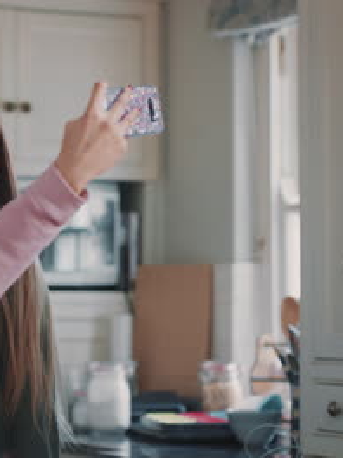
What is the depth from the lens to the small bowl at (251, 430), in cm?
260.4
